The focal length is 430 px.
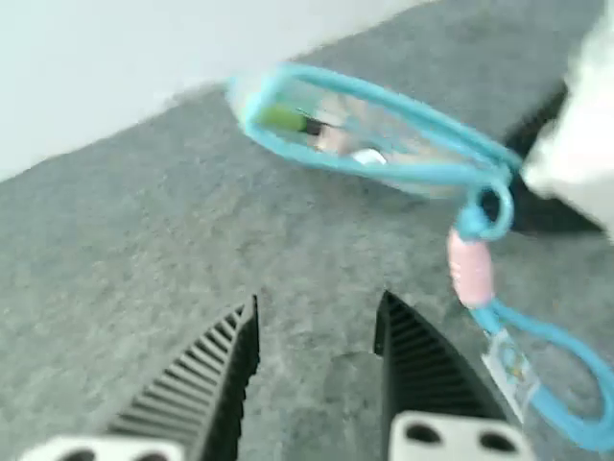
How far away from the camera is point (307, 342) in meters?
0.247

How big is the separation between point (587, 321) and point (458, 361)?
166mm

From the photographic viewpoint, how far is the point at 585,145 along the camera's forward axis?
0.119 m

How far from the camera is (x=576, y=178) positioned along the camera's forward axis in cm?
11.9

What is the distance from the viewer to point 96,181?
0.397m

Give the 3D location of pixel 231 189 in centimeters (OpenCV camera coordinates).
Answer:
(-6.0, -3.4, 34.8)

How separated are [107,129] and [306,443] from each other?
1.210 ft

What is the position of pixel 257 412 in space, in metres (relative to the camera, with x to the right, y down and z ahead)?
(-0.025, 0.095, 0.228)

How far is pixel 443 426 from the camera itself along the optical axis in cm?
7.5

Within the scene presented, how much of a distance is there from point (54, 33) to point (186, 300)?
0.271 meters

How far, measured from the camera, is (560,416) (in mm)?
195

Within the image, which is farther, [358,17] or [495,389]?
[358,17]

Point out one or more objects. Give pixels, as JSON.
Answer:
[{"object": "stationery", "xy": [283, 117]}, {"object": "pink bead", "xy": [467, 272]}]

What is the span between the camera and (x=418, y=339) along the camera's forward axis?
107 mm

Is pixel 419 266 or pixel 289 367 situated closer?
pixel 289 367

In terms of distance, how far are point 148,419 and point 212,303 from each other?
0.202 m

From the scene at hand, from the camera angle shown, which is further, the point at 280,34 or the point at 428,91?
the point at 280,34

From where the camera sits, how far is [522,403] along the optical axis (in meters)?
0.203
